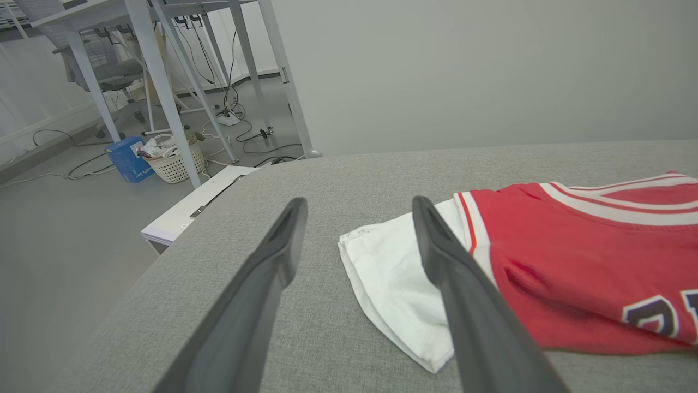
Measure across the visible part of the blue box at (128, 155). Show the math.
Actual size ≈ 20.9 cm
Opposite edges: (121, 140), (141, 180)
Size in pixels = √((141 − 121)² + (180 − 140)²) = 45 px
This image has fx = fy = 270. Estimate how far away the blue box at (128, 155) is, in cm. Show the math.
Depth = focal length × actual size ÷ size in pixels = 270 × 20.9 ÷ 45 = 125.4 cm
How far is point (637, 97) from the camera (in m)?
0.44
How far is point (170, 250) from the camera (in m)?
0.31
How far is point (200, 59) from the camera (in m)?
2.31
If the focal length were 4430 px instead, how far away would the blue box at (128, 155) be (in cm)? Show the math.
Depth = focal length × actual size ÷ size in pixels = 4430 × 20.9 ÷ 45 = 2057.5 cm
